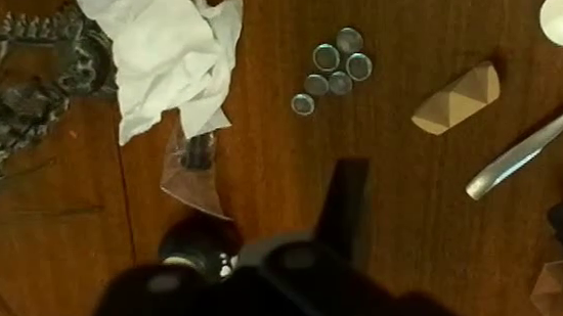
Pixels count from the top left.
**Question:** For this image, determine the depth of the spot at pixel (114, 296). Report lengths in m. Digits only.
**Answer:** 0.112

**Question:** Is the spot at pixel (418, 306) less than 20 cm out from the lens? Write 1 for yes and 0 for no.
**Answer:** 1

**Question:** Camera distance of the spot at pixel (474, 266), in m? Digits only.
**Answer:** 0.608

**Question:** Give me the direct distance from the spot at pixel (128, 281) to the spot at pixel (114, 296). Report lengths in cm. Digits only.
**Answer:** 0.3

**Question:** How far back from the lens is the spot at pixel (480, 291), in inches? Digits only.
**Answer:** 24.3

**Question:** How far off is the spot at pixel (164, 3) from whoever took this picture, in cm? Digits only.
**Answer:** 58.5

